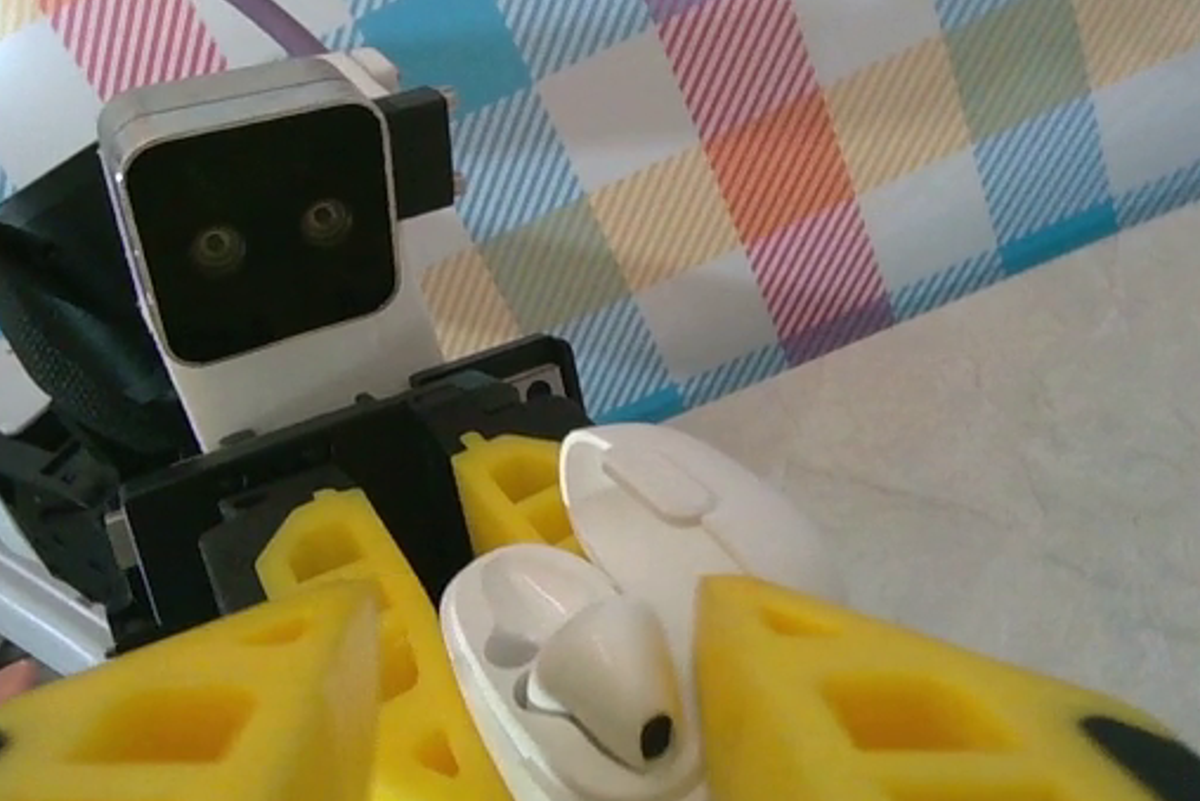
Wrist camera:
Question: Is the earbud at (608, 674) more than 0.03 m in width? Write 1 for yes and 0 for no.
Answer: 0

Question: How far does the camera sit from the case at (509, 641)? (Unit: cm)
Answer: 10.9

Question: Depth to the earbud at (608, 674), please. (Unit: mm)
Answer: 94

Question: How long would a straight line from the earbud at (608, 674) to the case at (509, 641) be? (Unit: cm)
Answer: 1.8

